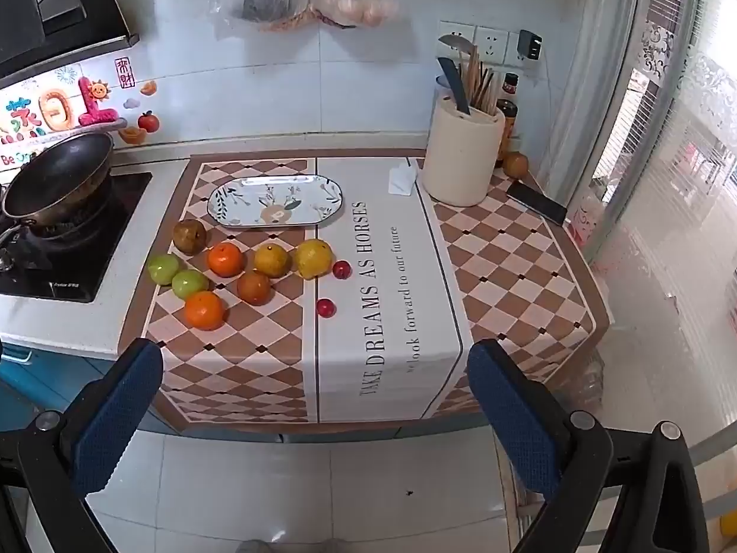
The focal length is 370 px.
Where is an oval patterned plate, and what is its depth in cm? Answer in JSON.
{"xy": [262, 201], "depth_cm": 76.1}
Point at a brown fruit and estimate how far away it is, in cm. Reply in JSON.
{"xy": [190, 236], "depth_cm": 63.7}
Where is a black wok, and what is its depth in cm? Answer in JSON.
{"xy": [67, 171], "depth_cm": 75.5}
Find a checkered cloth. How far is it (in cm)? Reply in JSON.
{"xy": [519, 289], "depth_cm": 58.7}
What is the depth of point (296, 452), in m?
1.065
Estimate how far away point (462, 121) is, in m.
0.622
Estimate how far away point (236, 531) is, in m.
0.864
